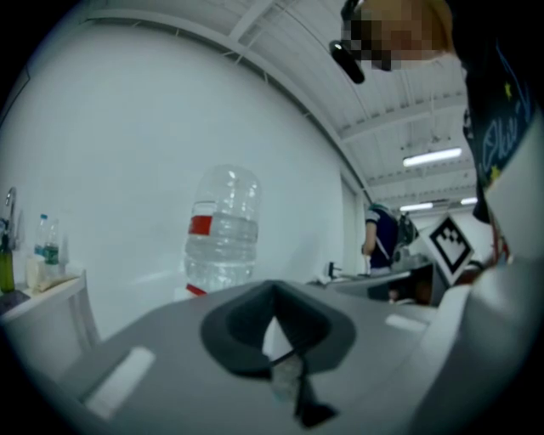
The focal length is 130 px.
Which of these is closer to the viewer: the spot at pixel (232, 144) or the bottle @ (223, 228)? Tell me briefly. Answer: Should be the bottle @ (223, 228).
Please identify which of the spot at pixel (311, 179) and the spot at pixel (221, 245) is nearest the camera. Tell me briefly. Answer: The spot at pixel (221, 245) is closest.
As seen in the photo, which lies farther from the camera: the spot at pixel (274, 120) or the spot at pixel (337, 178)? Tell me briefly. Answer: The spot at pixel (337, 178) is the farther one.
camera-to-spot at pixel (336, 140) minus camera-to-spot at pixel (302, 207)? Tell me briefly. Answer: The gap is 70.7 cm.
